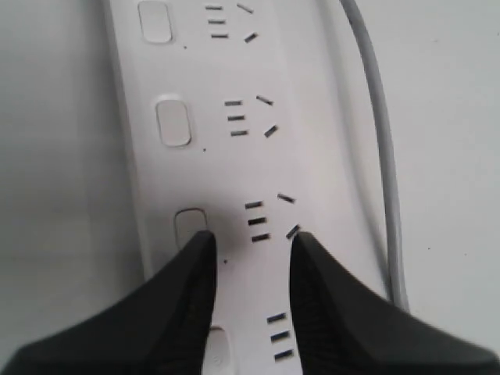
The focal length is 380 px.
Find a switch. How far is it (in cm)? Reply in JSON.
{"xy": [187, 222], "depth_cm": 13.9}
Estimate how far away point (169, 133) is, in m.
0.144
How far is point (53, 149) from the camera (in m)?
0.155
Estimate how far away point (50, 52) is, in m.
0.162
